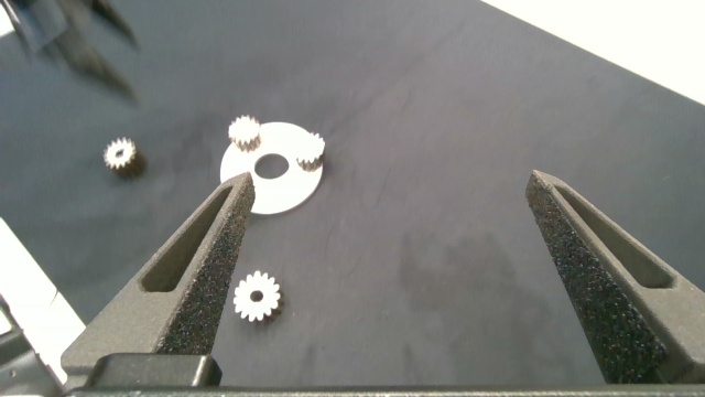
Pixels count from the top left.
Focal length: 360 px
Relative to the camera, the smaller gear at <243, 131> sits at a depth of 48.7 cm.
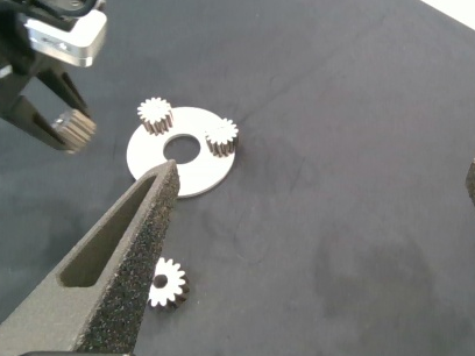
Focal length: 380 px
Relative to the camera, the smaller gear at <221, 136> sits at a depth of 47.5 cm.
